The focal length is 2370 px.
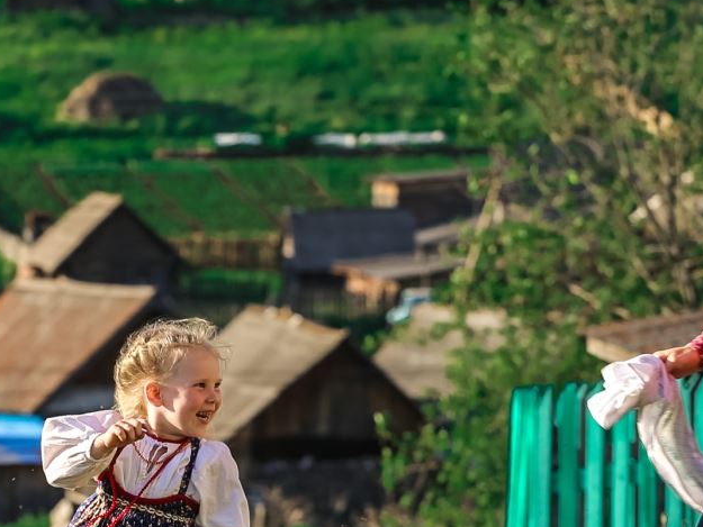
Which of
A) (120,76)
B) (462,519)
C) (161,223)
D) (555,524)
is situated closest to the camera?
(555,524)

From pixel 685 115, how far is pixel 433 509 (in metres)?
5.51

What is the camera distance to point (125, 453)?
624cm

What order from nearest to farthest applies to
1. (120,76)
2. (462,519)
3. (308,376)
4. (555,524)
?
(555,524) → (462,519) → (308,376) → (120,76)

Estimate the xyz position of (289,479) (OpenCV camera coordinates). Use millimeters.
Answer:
(-910, 3173, 34694)

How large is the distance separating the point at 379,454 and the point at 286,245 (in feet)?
79.4

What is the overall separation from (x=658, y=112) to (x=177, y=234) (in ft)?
116

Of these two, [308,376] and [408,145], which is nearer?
[308,376]

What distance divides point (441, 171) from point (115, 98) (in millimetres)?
11082

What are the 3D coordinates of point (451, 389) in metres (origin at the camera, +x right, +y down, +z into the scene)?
(1.57, 1.97, 37.01)

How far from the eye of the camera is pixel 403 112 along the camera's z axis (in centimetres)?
7265

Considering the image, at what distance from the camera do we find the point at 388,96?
243 ft

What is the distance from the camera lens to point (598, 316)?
79.5ft

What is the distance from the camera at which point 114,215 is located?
5566 centimetres

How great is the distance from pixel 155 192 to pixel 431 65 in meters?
14.9

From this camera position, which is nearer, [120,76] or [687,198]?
[687,198]

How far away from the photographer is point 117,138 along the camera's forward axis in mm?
69019

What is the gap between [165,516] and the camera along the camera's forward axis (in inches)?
245

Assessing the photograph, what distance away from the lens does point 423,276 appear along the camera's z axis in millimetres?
58030

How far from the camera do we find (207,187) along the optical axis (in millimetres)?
64625

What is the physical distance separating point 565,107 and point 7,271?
110 ft

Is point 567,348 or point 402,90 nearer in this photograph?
point 567,348

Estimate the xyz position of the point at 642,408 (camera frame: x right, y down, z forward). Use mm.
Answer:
(796, 396, 6458)
